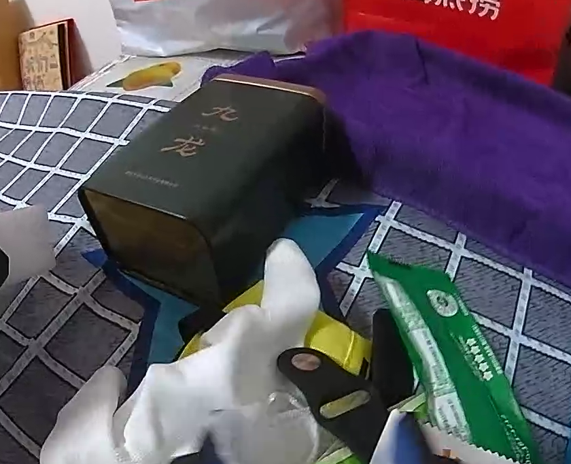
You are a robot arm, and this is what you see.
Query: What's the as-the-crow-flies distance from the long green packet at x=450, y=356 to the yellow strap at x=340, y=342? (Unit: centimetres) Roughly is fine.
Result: 4 cm
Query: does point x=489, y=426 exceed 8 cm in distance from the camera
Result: yes
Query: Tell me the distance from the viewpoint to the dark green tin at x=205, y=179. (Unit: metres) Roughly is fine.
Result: 0.17 m
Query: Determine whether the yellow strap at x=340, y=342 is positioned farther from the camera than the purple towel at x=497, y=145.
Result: no
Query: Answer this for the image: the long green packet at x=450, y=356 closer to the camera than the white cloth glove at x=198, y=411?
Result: no
